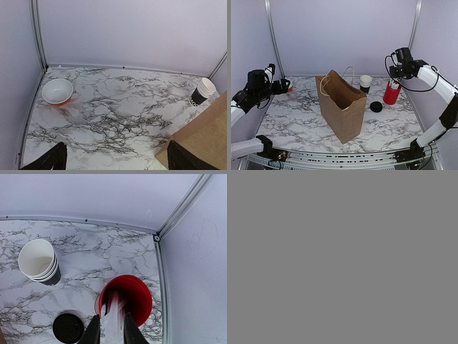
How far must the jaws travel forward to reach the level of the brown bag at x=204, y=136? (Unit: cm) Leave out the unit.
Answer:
5.7
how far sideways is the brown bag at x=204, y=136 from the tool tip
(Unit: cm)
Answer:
right 17.0
